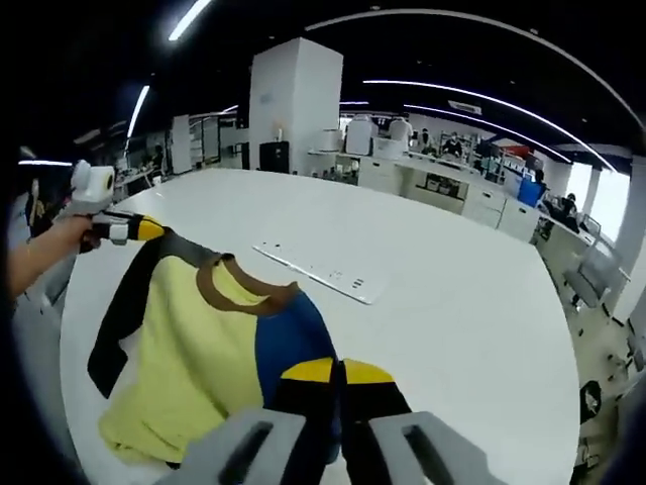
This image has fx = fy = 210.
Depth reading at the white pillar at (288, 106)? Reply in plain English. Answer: I'd say 217.6 cm.
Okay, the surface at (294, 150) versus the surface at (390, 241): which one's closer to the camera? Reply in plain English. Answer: I'd say the surface at (390, 241).
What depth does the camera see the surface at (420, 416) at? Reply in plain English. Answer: Depth: 5.4 cm.
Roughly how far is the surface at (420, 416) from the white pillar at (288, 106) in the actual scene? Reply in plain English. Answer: About 298.9 cm.
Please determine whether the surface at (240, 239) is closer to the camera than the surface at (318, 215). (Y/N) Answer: Y
